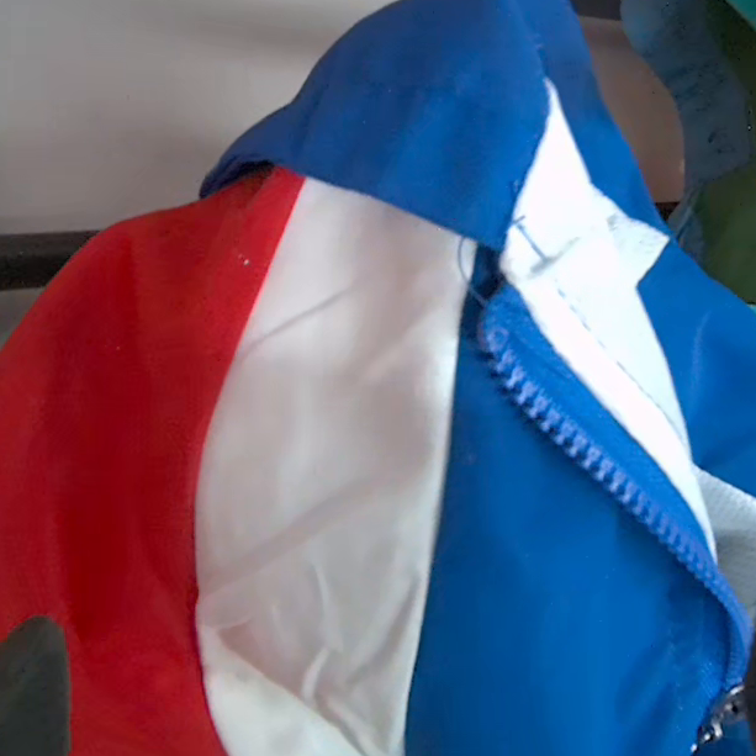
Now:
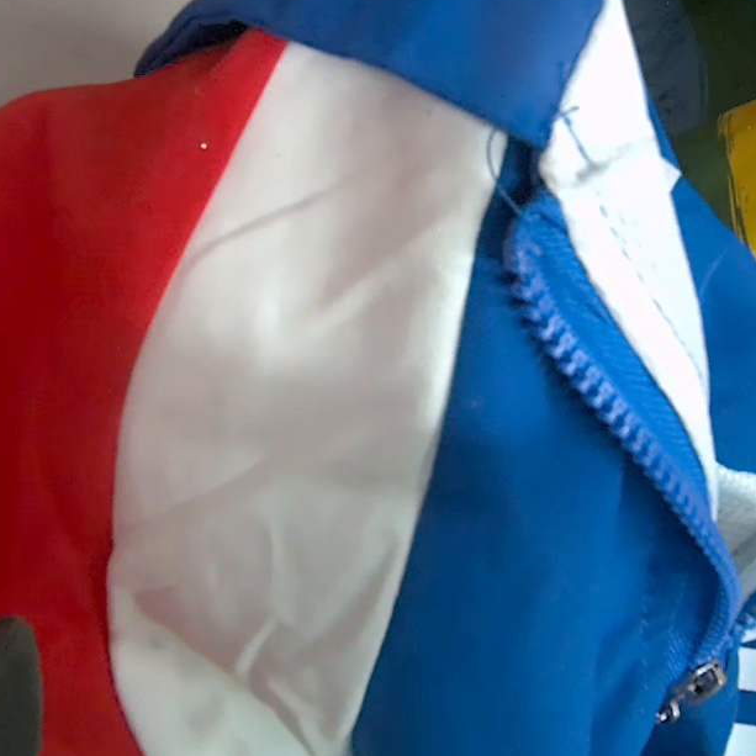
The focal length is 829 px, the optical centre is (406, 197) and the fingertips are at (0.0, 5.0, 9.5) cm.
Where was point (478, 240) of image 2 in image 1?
[460, 326]
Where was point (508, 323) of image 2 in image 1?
[491, 392]
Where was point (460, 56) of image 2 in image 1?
[431, 182]
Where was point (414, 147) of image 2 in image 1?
[408, 252]
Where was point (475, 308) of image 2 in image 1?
[463, 382]
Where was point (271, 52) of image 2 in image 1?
[293, 184]
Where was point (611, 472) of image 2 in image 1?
[602, 511]
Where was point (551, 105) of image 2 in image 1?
[505, 215]
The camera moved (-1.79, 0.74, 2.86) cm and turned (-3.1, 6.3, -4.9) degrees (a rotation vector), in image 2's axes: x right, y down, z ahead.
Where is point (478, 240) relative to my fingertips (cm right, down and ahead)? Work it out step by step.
Same point in image 1: (460, 326)
Lens distortion: small
Corrected for the turn = (460, 326) rotated by (3.1, -6.3, 4.9) degrees = (360, 281)
Parallax in x = 360 − 478 = -118 px
Pixels from centre = 360 − 406 = -46 px
Depth = (focal length × move right − pixels from centre × move ahead) / parallax = (829 × (-1.79) − (-46) × 2.86) / (-118) = (-1483.91 − (-131.56)) / (-118) = -1352.35 / (-118) = 11.5 cm
Right of the camera = (x − centre x) × depth / focal length = (478 − 406) × 11.5 / 829 = 1.0 cm
Down from the camera = (y − centre y) × depth / focal length = (240 − 197) × 11.5 / 829 = 0.6 cm
Offset = (right, down, depth) − fingertips = (1.0, 0.6, 11.5) − (0.0, 5.0, 9.5) = (1.0, -4.4, 2.0) cm
Between the fingers? no
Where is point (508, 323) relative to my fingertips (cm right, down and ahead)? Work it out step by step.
Same point in image 1: (491, 392)
Lens distortion: small
Corrected for the turn = (491, 392) rotated by (3.1, -6.3, 4.9) degrees = (384, 347)
Parallax in x = 384 − 508 = -124 px
Pixels from centre = 384 − 406 = -22 px
Depth = (focal length × move right − pixels from centre × move ahead) / parallax = (829 × (-1.79) − (-22) × 2.86) / (-124) = (-1483.91 − (-62.92)) / (-124) = -1420.99 / (-124) = 11.5 cm
Right of the camera = (x − centre x) × depth / focal length = (508 − 406) × 11.5 / 829 = 1.4 cm
Down from the camera = (y − centre y) × depth / focal length = (323 − 197) × 11.5 / 829 = 1.7 cm
Offset = (right, down, depth) − fingertips = (1.4, 1.7, 11.5) − (0.0, 5.0, 9.5) = (1.4, -3.3, 2.0) cm
Between the fingers? no
